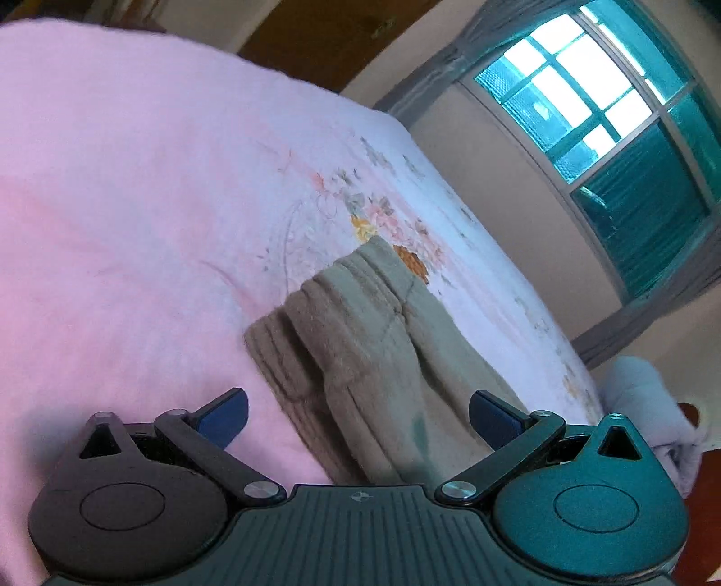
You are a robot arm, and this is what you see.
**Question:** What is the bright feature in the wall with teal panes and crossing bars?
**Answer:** A window

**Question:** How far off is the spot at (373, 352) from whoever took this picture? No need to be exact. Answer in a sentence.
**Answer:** The estimated depth of the spot at (373, 352) from the camera is 147mm.

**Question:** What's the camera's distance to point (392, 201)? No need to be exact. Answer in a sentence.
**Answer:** Point (392, 201) sits 471mm from the camera.

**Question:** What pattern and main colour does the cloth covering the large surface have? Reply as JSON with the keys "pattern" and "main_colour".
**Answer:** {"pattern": "floral", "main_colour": "pink"}

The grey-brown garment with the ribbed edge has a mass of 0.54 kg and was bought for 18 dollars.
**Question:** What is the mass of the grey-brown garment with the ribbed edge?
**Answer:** 0.54 kg

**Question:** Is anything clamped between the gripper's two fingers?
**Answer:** No, the fingers are spread apart and nothing is clamped between them.

